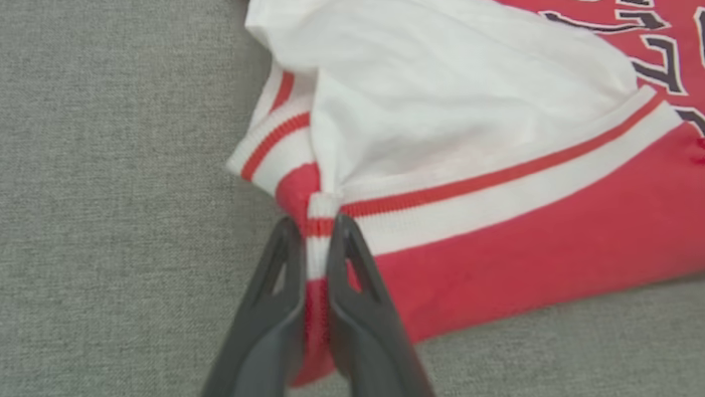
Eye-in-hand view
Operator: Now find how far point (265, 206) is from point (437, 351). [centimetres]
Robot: Approximately 7.3 cm.
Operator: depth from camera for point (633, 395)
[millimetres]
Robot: Roughly 167 mm.
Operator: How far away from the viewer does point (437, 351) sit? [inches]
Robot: Somewhere near 6.3 in.
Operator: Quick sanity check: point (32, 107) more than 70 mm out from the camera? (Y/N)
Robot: Y
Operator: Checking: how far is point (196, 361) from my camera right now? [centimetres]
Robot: It's roughly 14.2 cm from the lens.
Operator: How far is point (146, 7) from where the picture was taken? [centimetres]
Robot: 19.5 cm, roughly.
